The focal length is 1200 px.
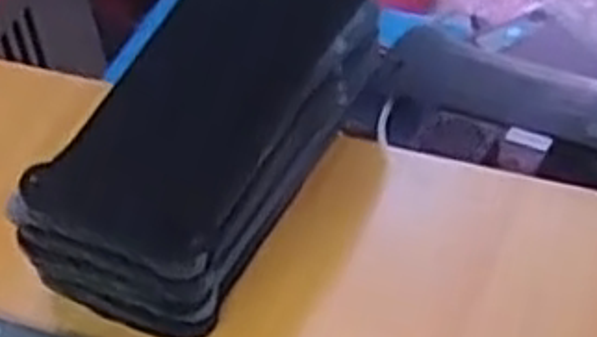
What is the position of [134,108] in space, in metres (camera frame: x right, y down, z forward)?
(-0.070, -0.026, 0.510)

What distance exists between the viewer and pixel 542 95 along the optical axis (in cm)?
72.0

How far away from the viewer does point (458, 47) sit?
76.6 centimetres

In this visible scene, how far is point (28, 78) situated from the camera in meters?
0.66

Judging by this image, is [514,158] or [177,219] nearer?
[177,219]

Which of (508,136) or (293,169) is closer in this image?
(293,169)

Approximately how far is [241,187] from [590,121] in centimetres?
27.9

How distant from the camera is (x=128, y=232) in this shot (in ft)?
1.54

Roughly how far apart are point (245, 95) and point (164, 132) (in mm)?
44

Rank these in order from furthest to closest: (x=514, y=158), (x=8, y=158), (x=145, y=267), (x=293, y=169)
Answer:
1. (x=514, y=158)
2. (x=8, y=158)
3. (x=293, y=169)
4. (x=145, y=267)

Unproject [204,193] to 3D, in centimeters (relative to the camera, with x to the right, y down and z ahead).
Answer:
(-3.8, 1.0, 48.8)

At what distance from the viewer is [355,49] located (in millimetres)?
597

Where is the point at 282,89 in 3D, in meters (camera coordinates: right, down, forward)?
(-0.007, -0.035, 0.536)

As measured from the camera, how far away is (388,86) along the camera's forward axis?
2.417 feet

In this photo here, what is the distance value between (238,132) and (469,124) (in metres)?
0.22

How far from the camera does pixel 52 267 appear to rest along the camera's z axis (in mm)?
511

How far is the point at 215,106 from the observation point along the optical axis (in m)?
0.52

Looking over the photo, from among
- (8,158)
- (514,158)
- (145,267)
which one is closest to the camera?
(145,267)

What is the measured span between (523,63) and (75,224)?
365 millimetres

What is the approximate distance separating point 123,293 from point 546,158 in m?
0.29

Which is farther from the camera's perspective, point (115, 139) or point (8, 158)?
point (8, 158)

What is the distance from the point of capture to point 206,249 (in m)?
0.47

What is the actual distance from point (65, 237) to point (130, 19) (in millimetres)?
1130
